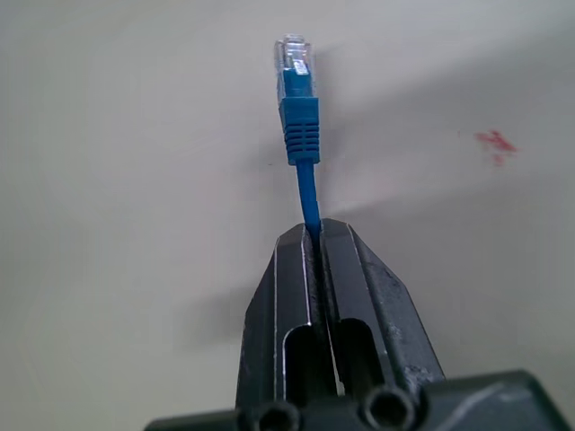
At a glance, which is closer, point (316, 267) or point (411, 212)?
point (316, 267)

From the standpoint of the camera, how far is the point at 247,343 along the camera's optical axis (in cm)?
6.5

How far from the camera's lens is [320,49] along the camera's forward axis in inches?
5.22

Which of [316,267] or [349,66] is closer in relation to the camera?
[316,267]

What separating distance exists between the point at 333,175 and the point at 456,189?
0.04 meters

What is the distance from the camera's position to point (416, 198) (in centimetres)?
11.0

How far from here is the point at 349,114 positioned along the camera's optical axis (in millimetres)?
122

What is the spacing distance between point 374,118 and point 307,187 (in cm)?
4.0

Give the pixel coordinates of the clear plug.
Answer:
(295,52)

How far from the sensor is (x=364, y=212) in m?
0.11

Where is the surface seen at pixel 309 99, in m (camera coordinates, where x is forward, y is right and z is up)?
(0.101, 0.008, 0.033)

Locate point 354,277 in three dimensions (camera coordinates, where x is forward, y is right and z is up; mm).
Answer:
(70, 14, -12)

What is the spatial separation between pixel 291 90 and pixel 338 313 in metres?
0.07

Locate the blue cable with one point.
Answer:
(304, 153)

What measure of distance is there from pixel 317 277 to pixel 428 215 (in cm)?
5.0

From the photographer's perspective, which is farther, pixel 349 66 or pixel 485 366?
pixel 349 66

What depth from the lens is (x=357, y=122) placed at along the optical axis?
12.1 cm

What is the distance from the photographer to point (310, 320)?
0.06m

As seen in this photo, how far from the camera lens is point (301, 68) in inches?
4.18
